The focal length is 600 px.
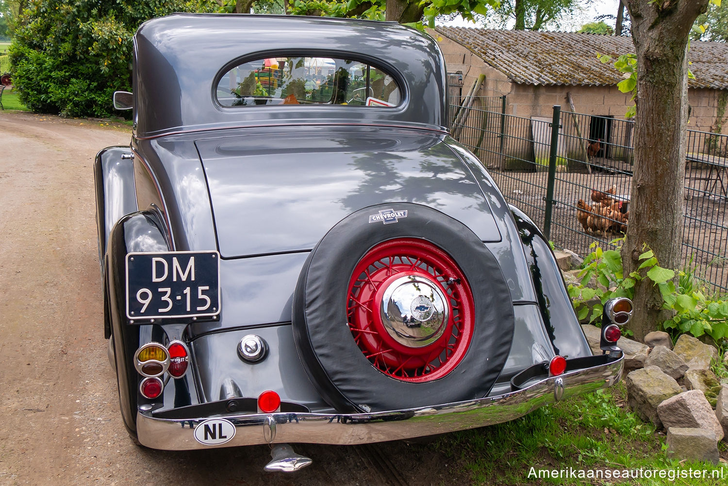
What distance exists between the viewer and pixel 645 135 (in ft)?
13.0

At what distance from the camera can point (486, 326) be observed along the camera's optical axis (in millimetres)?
2443

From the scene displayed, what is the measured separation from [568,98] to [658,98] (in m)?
13.2

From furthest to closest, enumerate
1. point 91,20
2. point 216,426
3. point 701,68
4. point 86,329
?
point 701,68
point 91,20
point 86,329
point 216,426

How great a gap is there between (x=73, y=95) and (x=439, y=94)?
593 inches

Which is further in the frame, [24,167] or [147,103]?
[24,167]

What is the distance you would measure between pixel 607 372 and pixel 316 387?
4.16 feet

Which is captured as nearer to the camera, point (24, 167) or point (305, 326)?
point (305, 326)

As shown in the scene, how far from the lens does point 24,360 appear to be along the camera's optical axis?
3.70 metres

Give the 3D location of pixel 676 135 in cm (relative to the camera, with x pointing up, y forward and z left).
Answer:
(70, 390, -203)

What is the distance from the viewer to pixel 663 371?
11.7 ft

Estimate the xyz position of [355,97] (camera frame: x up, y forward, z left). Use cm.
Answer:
(94, 387, 5)

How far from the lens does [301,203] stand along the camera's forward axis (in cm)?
279

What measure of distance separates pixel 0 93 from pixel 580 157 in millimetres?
16058

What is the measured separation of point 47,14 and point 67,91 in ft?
6.46

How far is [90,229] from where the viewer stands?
250 inches

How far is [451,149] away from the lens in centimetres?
348

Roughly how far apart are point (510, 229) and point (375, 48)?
149cm

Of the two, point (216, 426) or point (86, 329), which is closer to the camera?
point (216, 426)

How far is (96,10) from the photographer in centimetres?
1495

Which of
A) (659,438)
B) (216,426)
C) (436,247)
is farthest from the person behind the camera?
(659,438)

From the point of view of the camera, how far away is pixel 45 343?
3.93 metres

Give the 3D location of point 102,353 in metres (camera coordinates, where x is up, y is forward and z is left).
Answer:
(-0.71, 3.87, 1.69)
